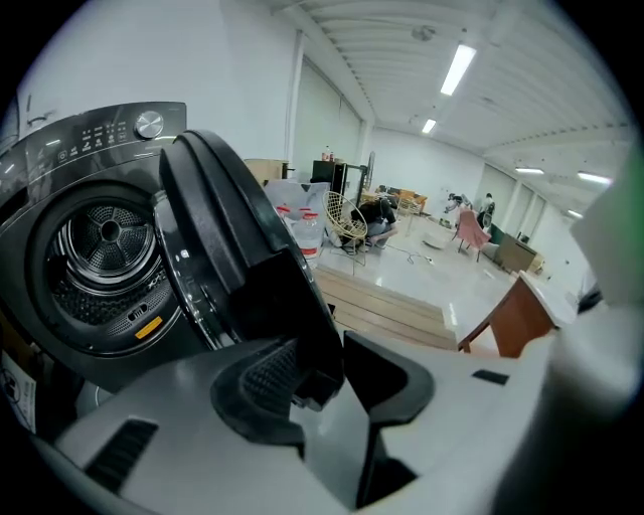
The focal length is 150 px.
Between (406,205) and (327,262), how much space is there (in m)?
3.738

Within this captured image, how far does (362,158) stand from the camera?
4.356 metres

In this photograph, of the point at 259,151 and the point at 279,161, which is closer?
the point at 259,151

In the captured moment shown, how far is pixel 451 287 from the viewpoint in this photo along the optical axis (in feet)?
5.148

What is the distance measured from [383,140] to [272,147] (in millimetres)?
4938

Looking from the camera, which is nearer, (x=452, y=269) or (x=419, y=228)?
(x=452, y=269)

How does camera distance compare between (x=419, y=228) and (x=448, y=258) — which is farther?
(x=419, y=228)

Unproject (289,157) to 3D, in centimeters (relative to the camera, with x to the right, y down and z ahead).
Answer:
(-38.2, -117.9, 157.4)

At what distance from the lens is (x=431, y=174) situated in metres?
4.067

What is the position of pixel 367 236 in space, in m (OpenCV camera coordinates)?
(0.558, -0.251, 1.790)

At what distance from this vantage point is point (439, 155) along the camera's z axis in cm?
369.4

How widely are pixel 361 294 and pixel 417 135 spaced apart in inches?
229.74

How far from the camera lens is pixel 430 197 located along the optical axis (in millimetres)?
4383

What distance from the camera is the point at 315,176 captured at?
82.07 inches

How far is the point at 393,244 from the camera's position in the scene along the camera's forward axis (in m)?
2.346

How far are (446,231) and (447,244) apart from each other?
54.0 cm

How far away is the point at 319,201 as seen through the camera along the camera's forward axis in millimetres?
1499
